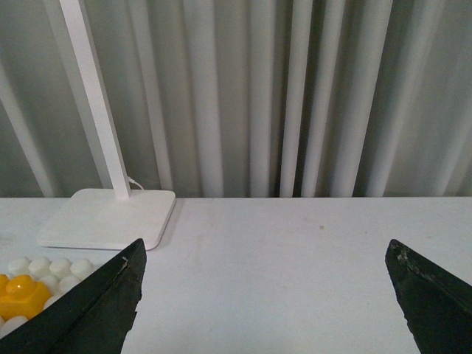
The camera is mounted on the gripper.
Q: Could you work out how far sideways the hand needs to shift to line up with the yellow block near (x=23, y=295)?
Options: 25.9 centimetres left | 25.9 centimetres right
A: 25.9 centimetres left
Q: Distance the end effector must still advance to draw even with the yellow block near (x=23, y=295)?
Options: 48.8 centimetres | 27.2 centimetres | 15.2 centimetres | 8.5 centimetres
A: 15.2 centimetres
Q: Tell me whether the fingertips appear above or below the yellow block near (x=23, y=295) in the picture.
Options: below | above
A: above
